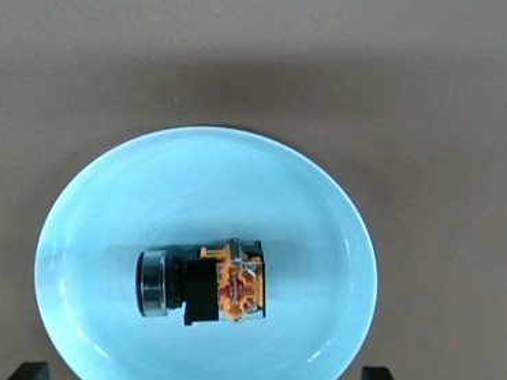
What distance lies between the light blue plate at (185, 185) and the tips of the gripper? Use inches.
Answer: 5.4
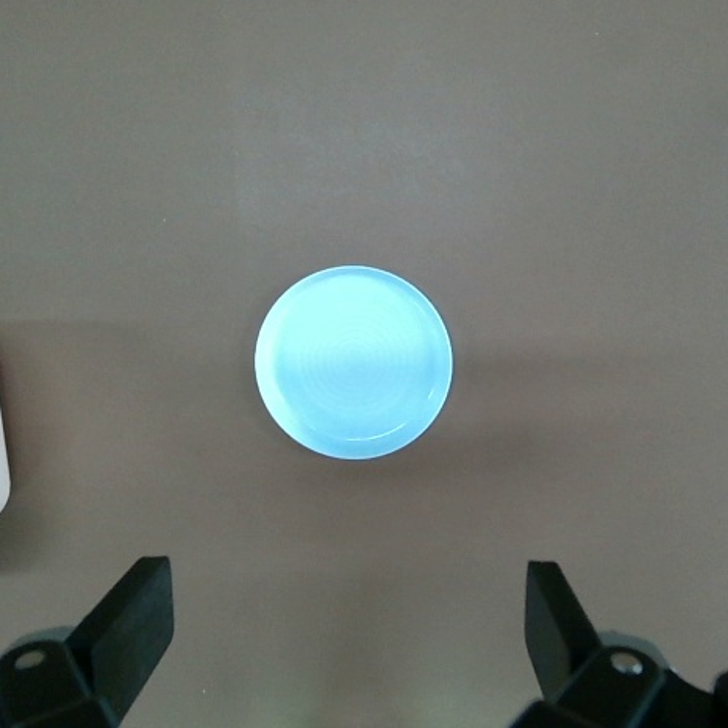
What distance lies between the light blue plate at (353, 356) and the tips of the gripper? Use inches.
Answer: 16.6
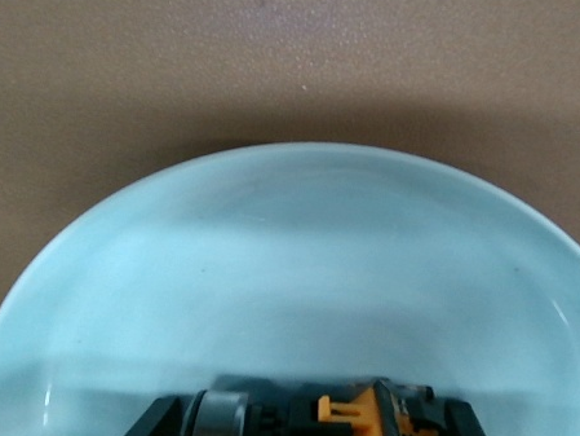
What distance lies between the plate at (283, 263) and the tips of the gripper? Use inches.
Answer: 2.4
